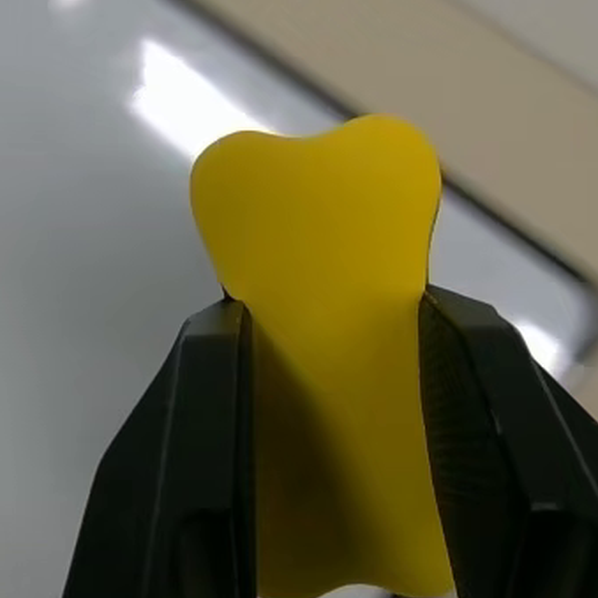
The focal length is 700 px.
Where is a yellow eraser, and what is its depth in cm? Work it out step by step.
Pixel: (314, 223)
Edges: (313, 137), (336, 586)
Size in pixels = √((336 − 313)² + (586 − 137)²) = 450 px
Real size ≈ 6.3 cm
Distance = focal length × real size / size in pixels = 700 × 6.3 / 450 = 9.8 cm
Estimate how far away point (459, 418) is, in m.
0.077
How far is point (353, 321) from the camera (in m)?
0.096
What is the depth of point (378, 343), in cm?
9.6
